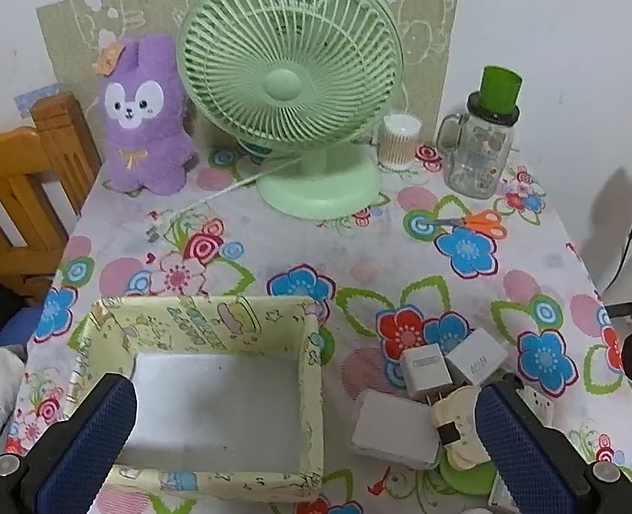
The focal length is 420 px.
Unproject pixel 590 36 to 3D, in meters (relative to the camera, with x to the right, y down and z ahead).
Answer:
(0.457, -0.362, 0.506)

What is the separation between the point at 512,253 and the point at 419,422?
0.279 metres

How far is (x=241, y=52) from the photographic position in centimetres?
32.9

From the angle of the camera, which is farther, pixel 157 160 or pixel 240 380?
pixel 157 160

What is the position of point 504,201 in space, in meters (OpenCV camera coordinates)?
(0.280, -0.083, 0.570)

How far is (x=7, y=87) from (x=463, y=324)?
74.7cm

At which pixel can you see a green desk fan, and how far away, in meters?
[293,91], 0.356 meters

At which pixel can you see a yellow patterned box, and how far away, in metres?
(232, 329), 0.358 metres

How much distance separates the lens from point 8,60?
46.1cm

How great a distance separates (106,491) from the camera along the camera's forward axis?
1.006 feet

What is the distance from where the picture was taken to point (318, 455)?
0.847ft

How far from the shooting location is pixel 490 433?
10.1cm

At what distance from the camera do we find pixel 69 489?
0.227 feet

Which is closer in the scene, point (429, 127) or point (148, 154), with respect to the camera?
point (148, 154)

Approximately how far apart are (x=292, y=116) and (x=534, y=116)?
490 millimetres

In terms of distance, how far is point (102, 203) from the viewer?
1.835 ft

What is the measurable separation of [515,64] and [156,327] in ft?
2.050

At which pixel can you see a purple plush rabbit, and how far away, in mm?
[147, 119], 494 mm

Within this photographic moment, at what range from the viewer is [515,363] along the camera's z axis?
0.401 metres

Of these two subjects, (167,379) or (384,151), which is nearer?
(167,379)
